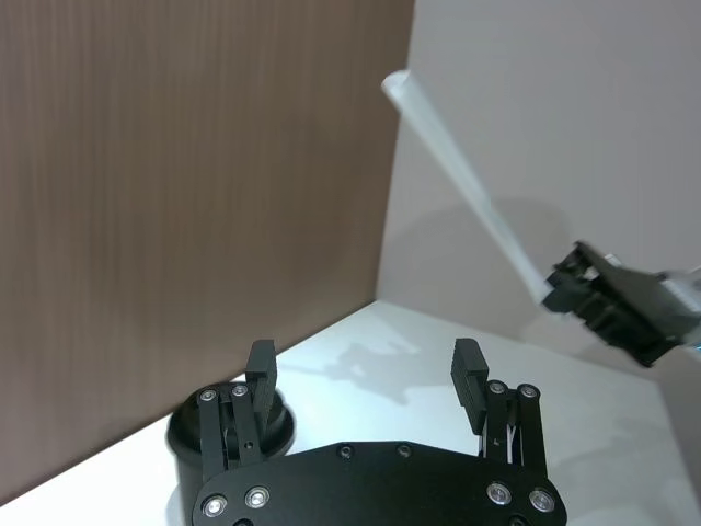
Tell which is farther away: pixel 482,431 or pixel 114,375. pixel 114,375
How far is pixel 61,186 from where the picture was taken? 317 millimeters
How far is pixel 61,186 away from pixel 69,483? 247 millimeters
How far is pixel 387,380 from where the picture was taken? 589 millimeters
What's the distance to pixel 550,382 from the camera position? 653 millimeters
